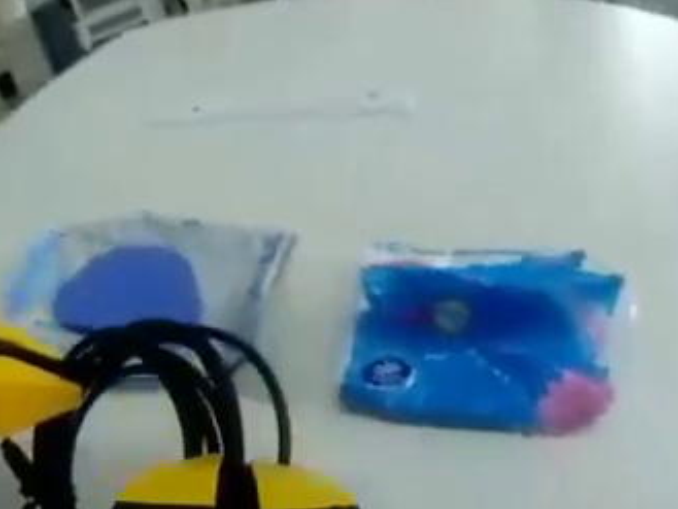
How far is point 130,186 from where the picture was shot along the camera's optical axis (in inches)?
14.09

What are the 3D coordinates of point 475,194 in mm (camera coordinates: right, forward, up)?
(97, 296, 41)

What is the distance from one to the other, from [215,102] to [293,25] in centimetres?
30.0

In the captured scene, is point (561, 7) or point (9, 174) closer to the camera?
point (9, 174)

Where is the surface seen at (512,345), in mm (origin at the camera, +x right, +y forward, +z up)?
(84, 194, -41)

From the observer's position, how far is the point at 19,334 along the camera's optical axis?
0.140 metres

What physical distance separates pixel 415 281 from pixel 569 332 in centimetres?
8.1

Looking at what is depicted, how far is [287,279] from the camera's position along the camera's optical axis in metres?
0.257

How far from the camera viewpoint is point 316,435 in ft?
0.611

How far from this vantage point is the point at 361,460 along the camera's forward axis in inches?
6.93

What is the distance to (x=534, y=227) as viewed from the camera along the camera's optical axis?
26.6cm

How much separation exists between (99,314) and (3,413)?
0.448 feet

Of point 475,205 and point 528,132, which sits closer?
point 475,205

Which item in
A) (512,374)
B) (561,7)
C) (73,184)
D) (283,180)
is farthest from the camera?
(561,7)

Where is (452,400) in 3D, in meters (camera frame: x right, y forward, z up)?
(0.053, 0.184, -0.064)

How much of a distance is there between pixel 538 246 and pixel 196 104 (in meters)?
0.398

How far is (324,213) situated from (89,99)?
1.686 ft

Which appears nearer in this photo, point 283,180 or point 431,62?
point 283,180

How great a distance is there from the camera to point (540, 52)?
48.9 cm

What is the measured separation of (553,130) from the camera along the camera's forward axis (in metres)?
0.347

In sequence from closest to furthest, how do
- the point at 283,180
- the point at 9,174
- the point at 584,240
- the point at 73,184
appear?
1. the point at 584,240
2. the point at 283,180
3. the point at 73,184
4. the point at 9,174

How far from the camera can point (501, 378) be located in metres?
0.188

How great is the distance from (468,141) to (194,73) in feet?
1.344
